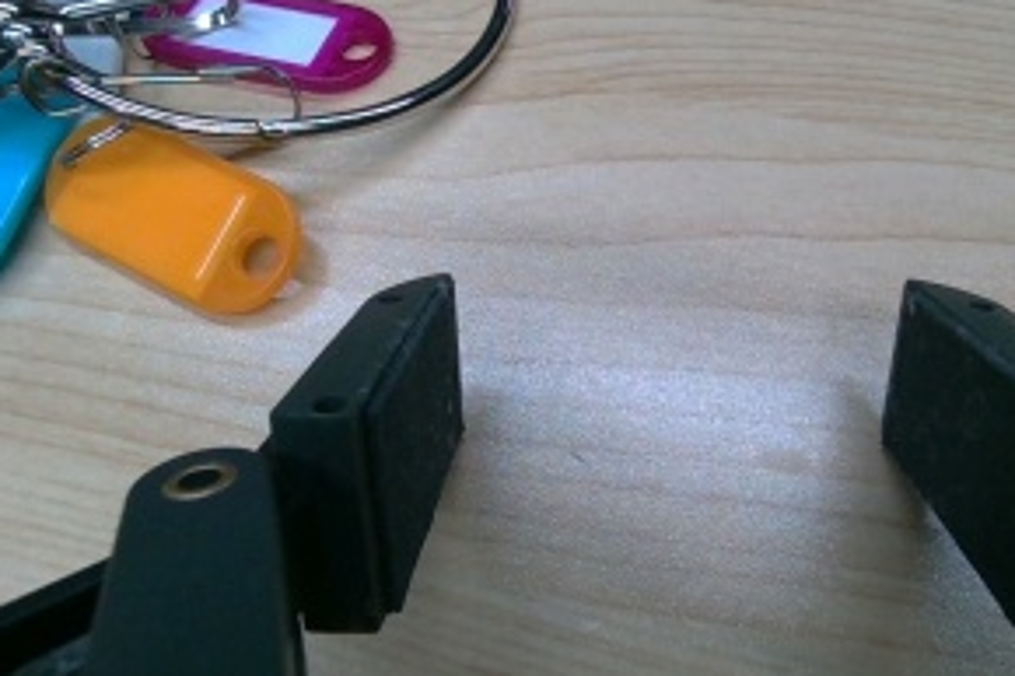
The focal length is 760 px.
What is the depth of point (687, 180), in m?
0.130
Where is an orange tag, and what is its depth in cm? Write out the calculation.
Location: (155, 204)
Edge pixels: (143, 275), (204, 153)
Size in pixels = √((204 - 143)² + (275 - 153)²) = 136 px
True size ≈ 2.1 cm
Depth = focal length · true size / size in pixels = 760 · 2.1 / 136 = 11.7 cm
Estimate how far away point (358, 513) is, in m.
0.066
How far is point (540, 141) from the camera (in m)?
0.133
